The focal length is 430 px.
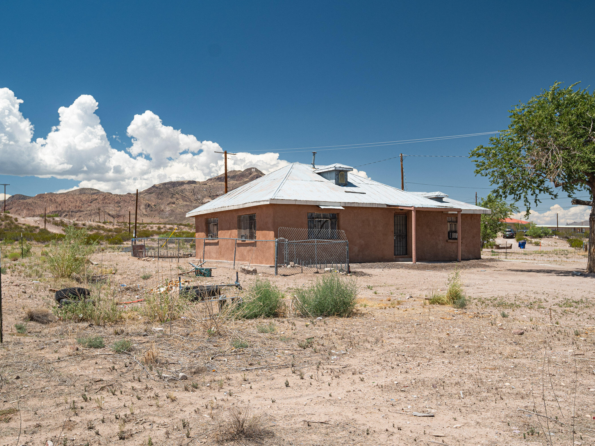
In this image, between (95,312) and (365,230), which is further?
(365,230)

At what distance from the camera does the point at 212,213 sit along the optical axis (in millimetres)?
24281

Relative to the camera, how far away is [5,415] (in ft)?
13.2

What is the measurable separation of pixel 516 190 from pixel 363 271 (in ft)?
23.9

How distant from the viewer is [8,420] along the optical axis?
155 inches

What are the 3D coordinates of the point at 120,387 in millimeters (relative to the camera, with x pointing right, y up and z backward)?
(-1974, -1830, -4775)

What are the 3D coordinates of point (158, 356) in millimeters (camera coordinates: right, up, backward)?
(-1863, -1800, -5747)

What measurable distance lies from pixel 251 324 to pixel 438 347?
130 inches

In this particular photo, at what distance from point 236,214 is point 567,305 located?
50.6 feet

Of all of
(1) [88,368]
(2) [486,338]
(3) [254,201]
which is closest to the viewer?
(1) [88,368]

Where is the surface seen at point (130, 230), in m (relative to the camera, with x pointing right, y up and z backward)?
(-25.02, -1.09, -64.23)

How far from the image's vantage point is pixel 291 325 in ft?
25.9

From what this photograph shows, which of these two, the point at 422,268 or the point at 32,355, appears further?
the point at 422,268

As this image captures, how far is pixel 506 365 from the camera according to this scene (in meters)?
5.52

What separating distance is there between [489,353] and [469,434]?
2731 millimetres

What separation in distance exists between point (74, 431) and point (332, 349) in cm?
364

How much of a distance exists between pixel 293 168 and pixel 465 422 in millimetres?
21279

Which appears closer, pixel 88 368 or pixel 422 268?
pixel 88 368

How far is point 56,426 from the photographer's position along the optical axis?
381 cm

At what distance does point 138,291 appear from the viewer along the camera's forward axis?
38.6 ft

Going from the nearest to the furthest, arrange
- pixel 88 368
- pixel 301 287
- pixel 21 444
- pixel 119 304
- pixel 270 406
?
pixel 21 444 < pixel 270 406 < pixel 88 368 < pixel 119 304 < pixel 301 287

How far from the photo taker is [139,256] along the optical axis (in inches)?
976

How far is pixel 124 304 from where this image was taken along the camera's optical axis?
949 centimetres
